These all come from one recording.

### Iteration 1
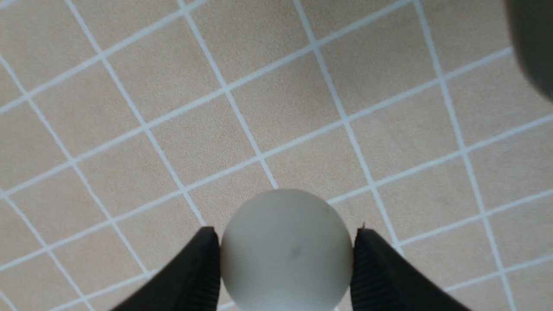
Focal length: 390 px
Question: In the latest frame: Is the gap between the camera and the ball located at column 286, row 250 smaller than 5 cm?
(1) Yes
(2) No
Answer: 2


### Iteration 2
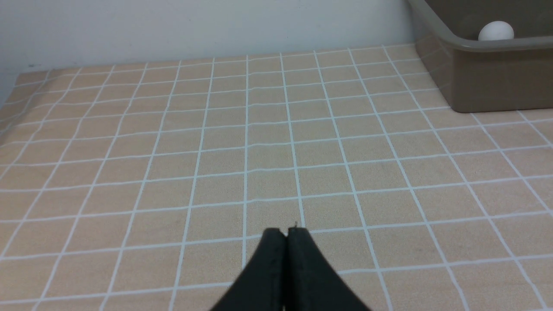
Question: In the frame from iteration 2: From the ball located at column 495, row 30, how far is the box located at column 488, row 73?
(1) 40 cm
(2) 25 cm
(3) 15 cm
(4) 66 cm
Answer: 3


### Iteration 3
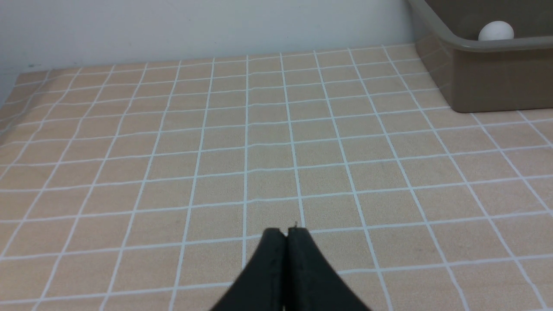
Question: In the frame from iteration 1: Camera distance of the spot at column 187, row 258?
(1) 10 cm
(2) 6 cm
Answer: 1

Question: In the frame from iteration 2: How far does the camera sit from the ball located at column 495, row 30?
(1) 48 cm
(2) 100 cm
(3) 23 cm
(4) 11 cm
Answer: 1

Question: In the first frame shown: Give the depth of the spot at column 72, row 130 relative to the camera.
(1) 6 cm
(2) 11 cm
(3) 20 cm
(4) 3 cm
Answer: 3

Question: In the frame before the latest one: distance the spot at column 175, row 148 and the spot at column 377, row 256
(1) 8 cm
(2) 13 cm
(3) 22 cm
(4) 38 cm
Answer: 3

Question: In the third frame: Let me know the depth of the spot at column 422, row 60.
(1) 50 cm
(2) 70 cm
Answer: 1

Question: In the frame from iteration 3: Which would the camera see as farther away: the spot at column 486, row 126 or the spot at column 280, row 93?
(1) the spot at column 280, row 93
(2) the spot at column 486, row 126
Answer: 1

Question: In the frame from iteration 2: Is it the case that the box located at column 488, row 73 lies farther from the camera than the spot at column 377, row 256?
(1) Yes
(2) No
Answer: 1

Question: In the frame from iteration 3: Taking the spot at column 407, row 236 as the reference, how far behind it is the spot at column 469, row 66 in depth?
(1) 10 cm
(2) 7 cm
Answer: 2

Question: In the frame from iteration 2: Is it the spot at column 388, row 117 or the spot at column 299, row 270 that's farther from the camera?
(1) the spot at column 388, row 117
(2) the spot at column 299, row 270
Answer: 1

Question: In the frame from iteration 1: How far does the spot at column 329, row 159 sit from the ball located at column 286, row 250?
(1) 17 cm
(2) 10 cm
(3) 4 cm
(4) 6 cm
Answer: 2

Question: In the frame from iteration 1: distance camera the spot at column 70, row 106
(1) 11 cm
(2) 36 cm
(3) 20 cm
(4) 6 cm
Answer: 3

